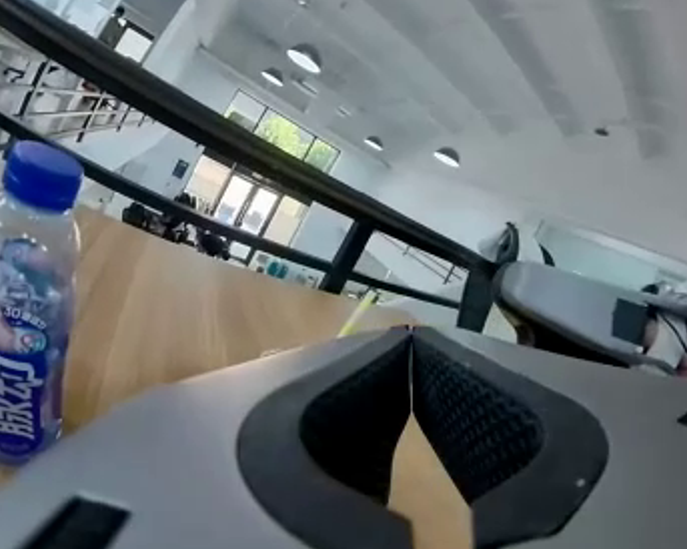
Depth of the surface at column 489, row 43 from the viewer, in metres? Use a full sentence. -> The surface at column 489, row 43 has a depth from the camera of 2.896 m.
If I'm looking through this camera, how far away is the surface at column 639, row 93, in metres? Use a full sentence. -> From the viewpoint of this photo, the surface at column 639, row 93 is 2.107 m away.
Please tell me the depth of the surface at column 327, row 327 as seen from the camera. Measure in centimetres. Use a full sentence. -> The surface at column 327, row 327 sits 64.0 cm from the camera.
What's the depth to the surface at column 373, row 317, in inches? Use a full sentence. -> The surface at column 373, row 317 sits 31.7 in from the camera.
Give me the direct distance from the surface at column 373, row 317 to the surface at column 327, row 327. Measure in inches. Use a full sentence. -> The real-world distance between the surface at column 373, row 317 and the surface at column 327, row 327 is approximately 7.8 in.
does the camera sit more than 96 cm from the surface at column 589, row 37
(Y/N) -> Y.
